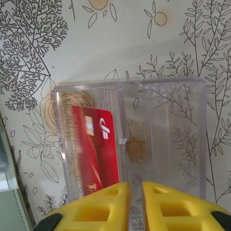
1. Would a 0.05 meters advance of the TCP along its approach vector fall short of the red credit card at 97,151?
No
2. Does the red credit card at 97,151 lie left or right of the jaws?
Left
